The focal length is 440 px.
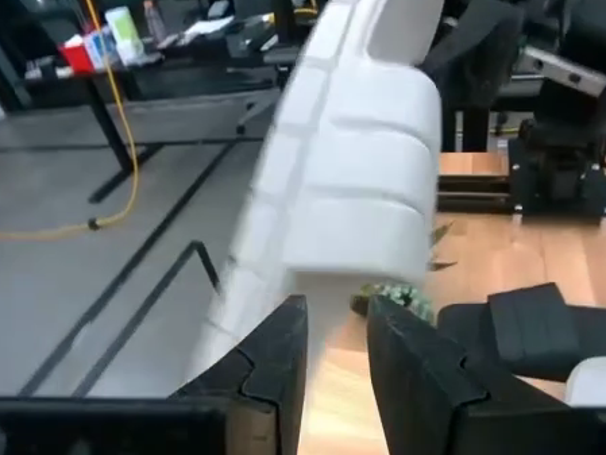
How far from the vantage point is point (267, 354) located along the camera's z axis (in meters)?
0.071

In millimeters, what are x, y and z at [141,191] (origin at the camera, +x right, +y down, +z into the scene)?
(-1060, -238, 2853)

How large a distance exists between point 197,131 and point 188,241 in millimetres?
1418

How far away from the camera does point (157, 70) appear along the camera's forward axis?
209.9 cm

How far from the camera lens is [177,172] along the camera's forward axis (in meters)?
2.981

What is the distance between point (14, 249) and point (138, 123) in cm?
167.7

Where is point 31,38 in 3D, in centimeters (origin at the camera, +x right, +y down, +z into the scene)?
(-255.9, -178.2, 410.5)

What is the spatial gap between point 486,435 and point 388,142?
126 millimetres

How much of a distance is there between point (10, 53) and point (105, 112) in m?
2.266

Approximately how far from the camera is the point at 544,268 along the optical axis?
1.781 ft

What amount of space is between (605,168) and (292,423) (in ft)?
2.302

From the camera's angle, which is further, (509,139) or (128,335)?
(128,335)

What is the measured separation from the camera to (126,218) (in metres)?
2.601

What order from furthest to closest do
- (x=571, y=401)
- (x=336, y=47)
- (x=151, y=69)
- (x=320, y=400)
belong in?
(x=151, y=69) → (x=320, y=400) → (x=571, y=401) → (x=336, y=47)

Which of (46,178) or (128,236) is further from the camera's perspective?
(46,178)

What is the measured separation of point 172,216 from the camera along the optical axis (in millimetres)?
2505

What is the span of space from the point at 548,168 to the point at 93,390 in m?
1.669

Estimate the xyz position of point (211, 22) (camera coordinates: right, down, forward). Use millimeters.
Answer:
(-517, -1153, 2469)

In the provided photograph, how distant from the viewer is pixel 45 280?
2.249m

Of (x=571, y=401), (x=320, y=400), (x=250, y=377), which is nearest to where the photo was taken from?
(x=250, y=377)

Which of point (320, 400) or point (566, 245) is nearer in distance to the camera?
point (320, 400)

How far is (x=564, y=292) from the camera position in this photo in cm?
50.9

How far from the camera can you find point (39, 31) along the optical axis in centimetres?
404.8
